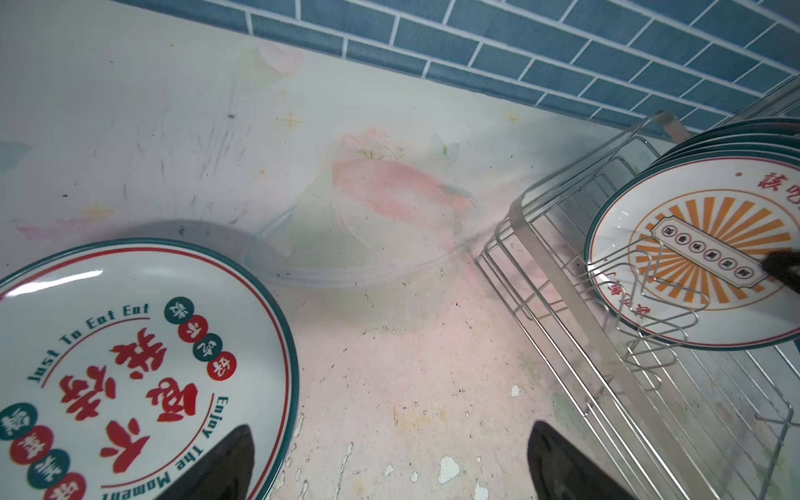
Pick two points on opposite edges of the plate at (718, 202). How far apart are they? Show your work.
True size ≈ 18.0 cm
Edges: (692, 155), (692, 346)
Size in pixels = 346 - 155 = 191 px
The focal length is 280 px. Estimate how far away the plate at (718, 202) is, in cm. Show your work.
Distance from the camera = focal length × true size / size in pixels = 280 × 18.0 / 191 = 26.4 cm
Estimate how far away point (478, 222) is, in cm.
34.7
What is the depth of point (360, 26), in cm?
37.3
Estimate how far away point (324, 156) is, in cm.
31.8
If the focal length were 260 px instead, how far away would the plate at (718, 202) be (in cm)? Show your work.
Distance from the camera = focal length × true size / size in pixels = 260 × 18.0 / 191 = 24.5 cm
